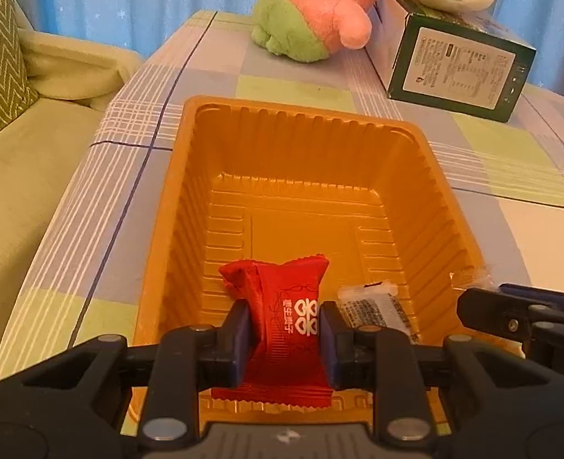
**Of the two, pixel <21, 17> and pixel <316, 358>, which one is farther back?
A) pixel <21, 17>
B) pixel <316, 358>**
A) pixel <21, 17>

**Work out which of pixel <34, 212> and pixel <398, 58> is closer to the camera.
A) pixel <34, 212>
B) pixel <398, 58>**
B) pixel <398, 58>

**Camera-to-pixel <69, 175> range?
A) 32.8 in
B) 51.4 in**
A) 32.8 in

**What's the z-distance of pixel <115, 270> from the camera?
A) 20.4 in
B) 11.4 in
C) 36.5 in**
B) 11.4 in

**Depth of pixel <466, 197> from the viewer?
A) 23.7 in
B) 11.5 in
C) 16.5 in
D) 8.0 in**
C) 16.5 in

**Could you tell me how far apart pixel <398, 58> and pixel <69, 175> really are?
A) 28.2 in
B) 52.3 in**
A) 28.2 in

